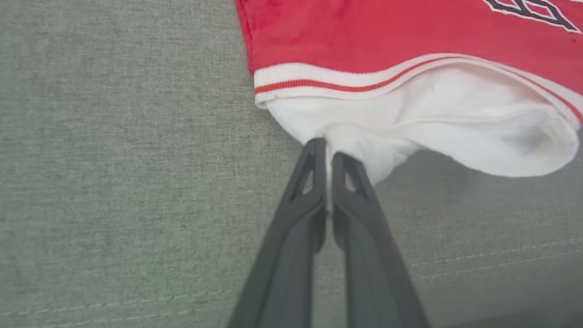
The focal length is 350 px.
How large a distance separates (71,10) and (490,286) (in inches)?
10.34

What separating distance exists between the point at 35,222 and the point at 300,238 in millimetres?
136

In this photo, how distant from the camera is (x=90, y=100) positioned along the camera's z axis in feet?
0.546

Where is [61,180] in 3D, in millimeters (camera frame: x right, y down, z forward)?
(-97, 6, 160)

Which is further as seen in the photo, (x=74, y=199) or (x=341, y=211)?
(x=74, y=199)

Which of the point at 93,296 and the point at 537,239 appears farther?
the point at 537,239

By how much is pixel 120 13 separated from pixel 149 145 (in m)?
0.072

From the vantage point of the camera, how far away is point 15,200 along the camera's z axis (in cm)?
15.8

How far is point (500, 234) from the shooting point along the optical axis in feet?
0.580

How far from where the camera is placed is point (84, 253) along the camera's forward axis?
157 mm

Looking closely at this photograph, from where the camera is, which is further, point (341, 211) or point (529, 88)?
point (529, 88)

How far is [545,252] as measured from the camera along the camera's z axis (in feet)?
0.598

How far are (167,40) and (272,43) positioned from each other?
0.171 feet

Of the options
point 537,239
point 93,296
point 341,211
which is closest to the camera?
point 341,211

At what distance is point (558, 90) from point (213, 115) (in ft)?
0.610

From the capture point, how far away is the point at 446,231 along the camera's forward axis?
0.567 feet

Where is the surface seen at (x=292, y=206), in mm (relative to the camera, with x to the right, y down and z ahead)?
(1, 10, 81)

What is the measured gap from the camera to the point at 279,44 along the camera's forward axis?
0.171m

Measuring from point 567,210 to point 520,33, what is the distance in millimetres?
110

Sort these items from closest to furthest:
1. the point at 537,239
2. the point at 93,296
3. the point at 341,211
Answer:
the point at 341,211, the point at 93,296, the point at 537,239

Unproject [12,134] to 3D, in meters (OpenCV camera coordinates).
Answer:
(-0.119, -0.013, 0.161)

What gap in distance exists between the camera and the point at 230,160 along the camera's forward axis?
166 mm

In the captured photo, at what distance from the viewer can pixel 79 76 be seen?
0.168 meters
